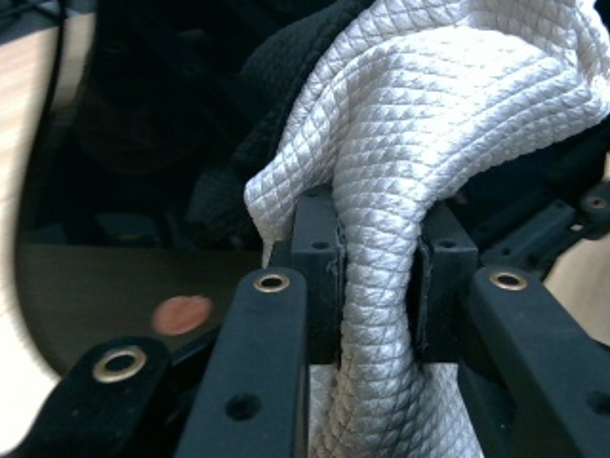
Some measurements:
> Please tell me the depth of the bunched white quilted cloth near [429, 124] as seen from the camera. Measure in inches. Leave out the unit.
3
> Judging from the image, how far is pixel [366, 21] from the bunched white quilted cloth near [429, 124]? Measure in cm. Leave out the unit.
3
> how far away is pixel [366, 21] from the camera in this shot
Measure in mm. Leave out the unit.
93
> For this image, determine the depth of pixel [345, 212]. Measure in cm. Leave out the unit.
9
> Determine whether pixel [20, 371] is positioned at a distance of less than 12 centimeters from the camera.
No.
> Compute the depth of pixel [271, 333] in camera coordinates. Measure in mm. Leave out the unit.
62
